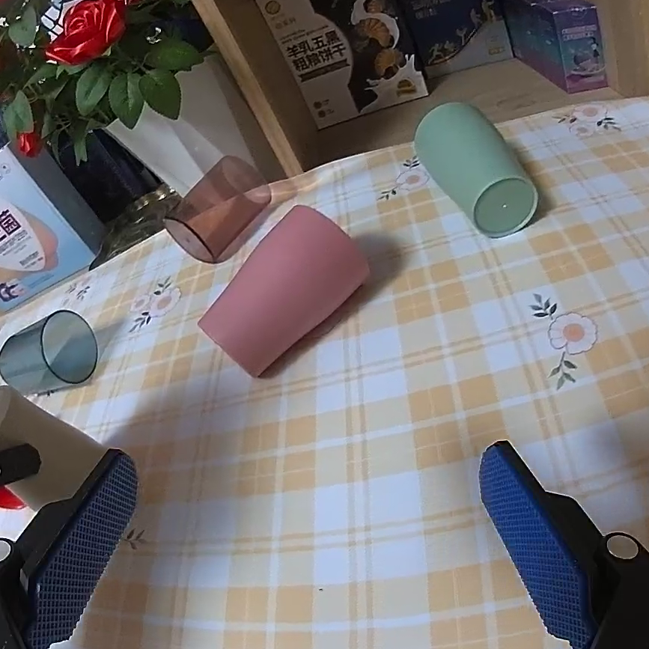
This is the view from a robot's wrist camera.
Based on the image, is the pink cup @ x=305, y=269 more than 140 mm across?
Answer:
no
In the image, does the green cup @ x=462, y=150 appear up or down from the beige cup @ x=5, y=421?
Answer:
up
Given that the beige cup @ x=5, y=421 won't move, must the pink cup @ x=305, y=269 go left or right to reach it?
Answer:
left
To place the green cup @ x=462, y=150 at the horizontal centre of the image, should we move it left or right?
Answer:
left
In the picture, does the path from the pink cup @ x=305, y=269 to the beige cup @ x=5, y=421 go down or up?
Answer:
down
